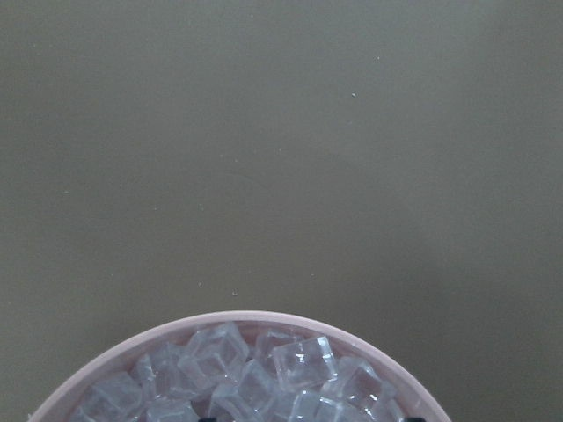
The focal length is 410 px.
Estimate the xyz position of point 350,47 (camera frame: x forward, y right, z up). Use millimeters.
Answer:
(282, 47, 114)

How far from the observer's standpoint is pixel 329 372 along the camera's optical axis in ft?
0.579

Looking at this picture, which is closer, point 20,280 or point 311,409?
point 311,409

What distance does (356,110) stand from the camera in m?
0.277

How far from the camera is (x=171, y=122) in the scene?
0.267m

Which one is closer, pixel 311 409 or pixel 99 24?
pixel 311 409

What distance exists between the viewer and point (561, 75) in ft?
0.956

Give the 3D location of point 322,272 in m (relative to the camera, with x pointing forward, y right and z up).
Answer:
(0.262, 0.026, -0.038)

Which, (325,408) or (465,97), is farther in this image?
(465,97)

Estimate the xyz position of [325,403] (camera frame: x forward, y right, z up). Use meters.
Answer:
(0.175, 0.019, -0.081)

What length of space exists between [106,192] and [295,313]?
0.464 ft

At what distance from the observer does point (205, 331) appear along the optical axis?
179mm

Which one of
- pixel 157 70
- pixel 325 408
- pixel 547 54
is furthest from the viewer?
pixel 547 54

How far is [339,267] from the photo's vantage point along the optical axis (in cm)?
26.4

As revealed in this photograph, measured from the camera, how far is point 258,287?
25.8cm

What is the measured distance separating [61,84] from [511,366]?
344 millimetres

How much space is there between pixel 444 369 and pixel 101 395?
0.202m

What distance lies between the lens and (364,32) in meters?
0.284

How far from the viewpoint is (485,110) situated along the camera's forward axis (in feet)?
0.932

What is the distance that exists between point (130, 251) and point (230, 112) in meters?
0.110

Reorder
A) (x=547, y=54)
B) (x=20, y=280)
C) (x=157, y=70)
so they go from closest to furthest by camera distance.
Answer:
1. (x=20, y=280)
2. (x=157, y=70)
3. (x=547, y=54)

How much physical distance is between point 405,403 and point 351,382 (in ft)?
0.080

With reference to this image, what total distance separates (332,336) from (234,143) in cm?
15.3
